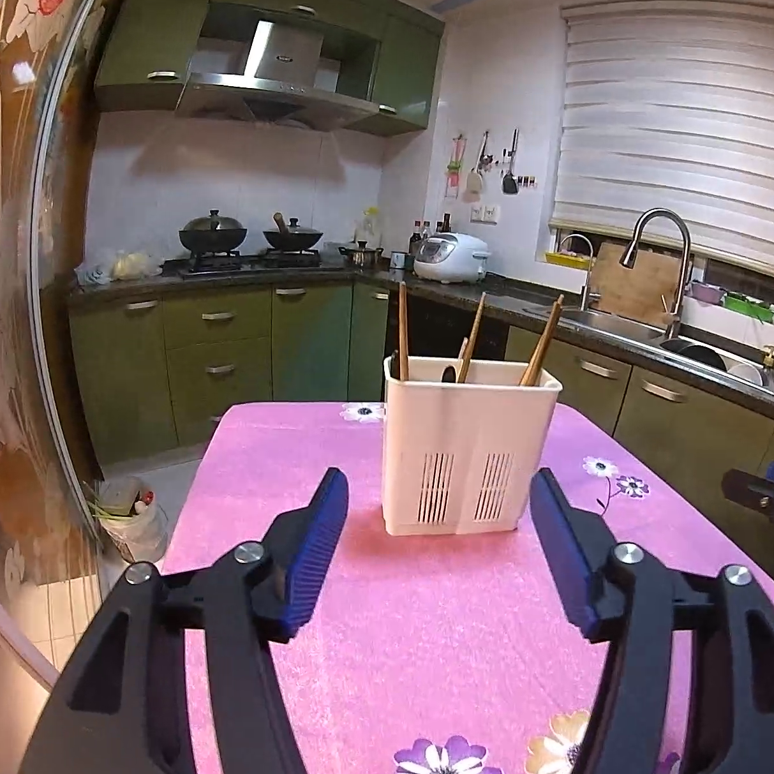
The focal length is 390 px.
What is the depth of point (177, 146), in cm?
134.8
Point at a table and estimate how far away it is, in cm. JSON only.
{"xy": [441, 633], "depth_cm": 24.7}
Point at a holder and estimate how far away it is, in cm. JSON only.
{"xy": [466, 446], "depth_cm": 31.4}
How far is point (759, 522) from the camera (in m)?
0.661
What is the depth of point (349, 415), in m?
0.566
